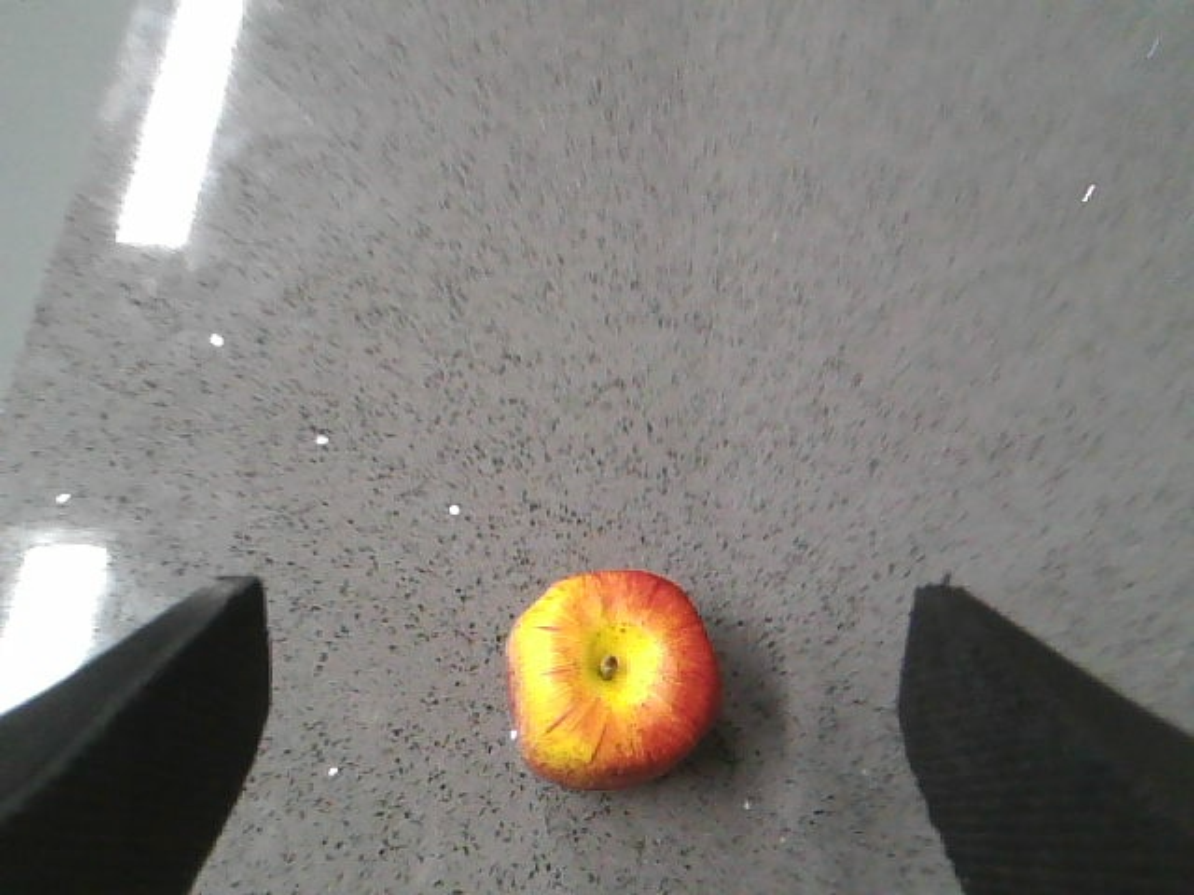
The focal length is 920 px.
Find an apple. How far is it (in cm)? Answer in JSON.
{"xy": [616, 679], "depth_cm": 28.6}
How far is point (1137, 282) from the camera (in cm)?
44.8
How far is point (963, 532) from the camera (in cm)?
38.3
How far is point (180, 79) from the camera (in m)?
0.47
